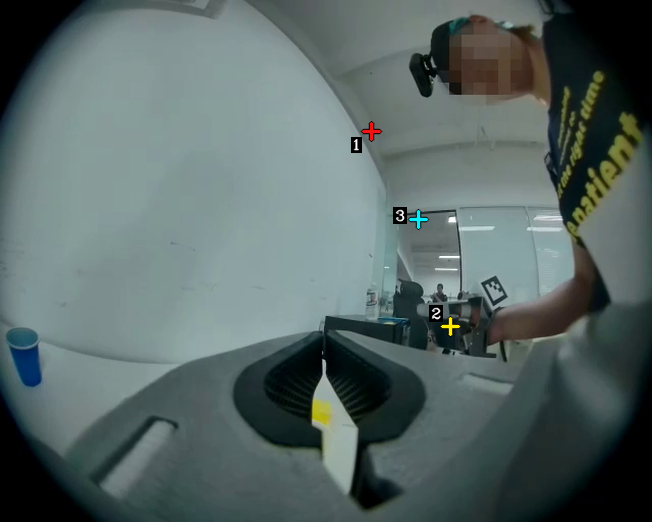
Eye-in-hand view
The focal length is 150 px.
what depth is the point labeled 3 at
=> 221.5 centimetres.
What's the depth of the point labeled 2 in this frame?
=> 23.5 centimetres.
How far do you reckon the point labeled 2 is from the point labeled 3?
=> 244.9 centimetres.
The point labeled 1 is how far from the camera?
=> 196.3 centimetres.
